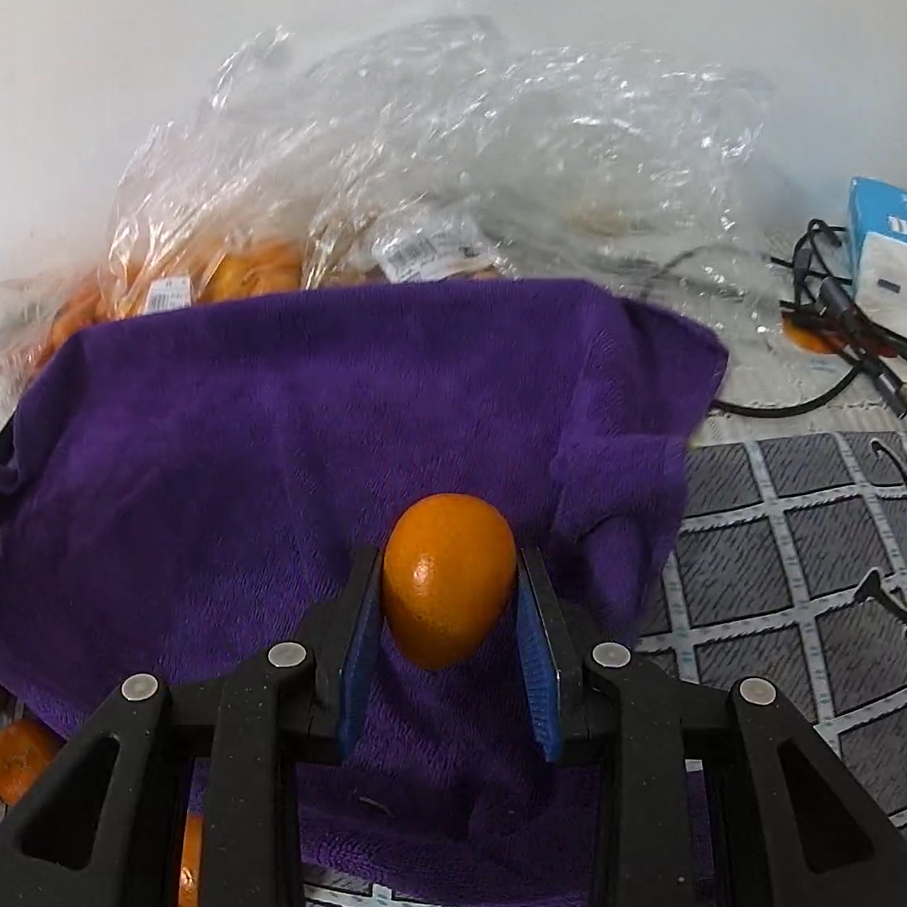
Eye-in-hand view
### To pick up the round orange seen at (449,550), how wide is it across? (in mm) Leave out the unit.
29

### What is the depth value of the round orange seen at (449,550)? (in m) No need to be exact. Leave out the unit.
0.10

